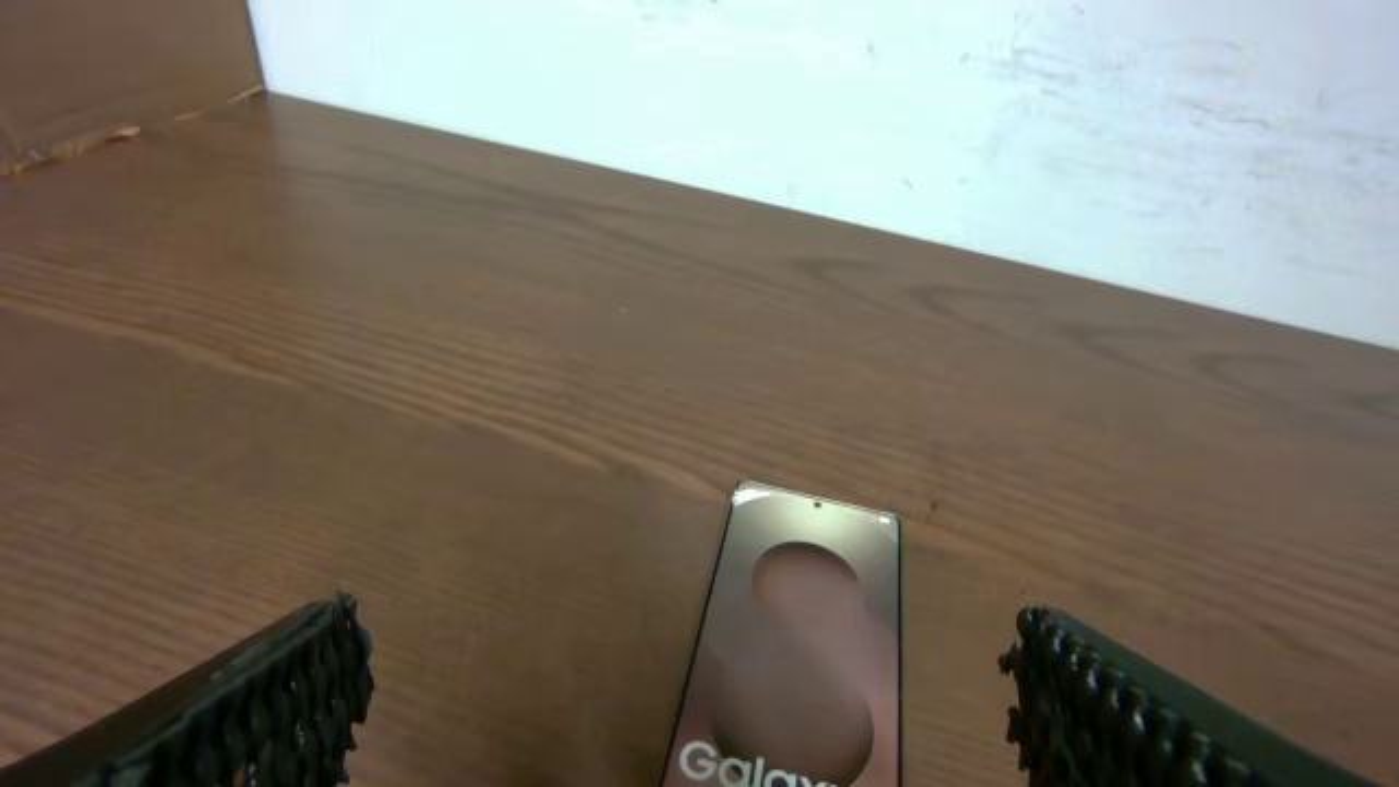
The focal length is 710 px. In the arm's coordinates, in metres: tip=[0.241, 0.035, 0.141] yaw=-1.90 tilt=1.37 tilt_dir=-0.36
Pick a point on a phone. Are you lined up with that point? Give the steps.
Phone: pixel (790, 720)
Going straight down, the gripper lands: below the picture
Gap right in the picture ≈ 0.054 m
Gap up in the picture ≈ 0.071 m
Picture right, in the arm's axes = (cos(yaw), sin(yaw)) = (cos(-1.90), sin(-1.90)) = (-0.323, -0.946)
Picture up, in the arm's axes = (-sin(yaw), cos(yaw)) = (0.946, -0.323)
Move = gap right * picture right + gap up * picture up = 0.054 * (-0.323, -0.946) + 0.071 * (0.946, -0.323) = (0.050, -0.074) m
Target = tip + move = (0.241, 0.035) + (0.050, -0.074) = (0.291, -0.039) m
Distance to move = sqrt(0.050^2 + (-0.074)^2) = 0.089 m
Lined up (within 0.02 m)? 0.089 >= 0.02, so no
